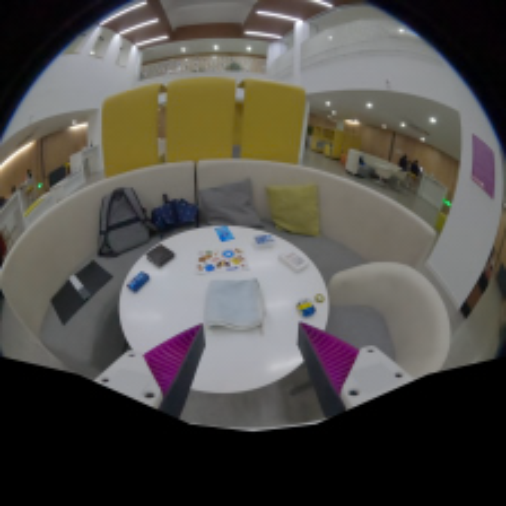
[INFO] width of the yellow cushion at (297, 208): 358 mm
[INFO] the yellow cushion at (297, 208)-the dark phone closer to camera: The dark phone
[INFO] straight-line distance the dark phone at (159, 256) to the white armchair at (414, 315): 1247 mm
